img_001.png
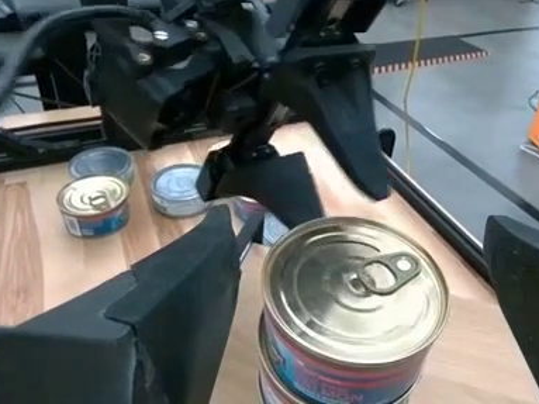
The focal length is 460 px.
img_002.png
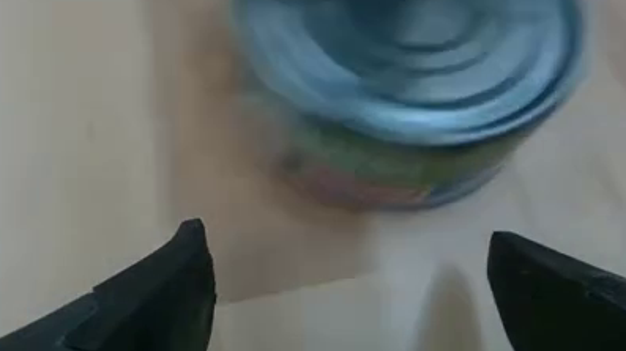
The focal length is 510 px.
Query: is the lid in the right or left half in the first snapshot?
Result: right
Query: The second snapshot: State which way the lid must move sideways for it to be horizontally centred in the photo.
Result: left
